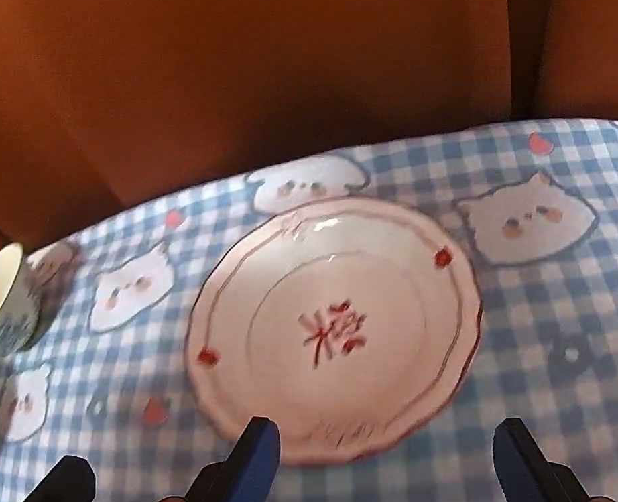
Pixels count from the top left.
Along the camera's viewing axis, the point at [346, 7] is 26 centimetres out.
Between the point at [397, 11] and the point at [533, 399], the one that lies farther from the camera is the point at [397, 11].
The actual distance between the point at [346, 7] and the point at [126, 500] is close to 37 centimetres.
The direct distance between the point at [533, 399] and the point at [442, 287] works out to 8 centimetres.
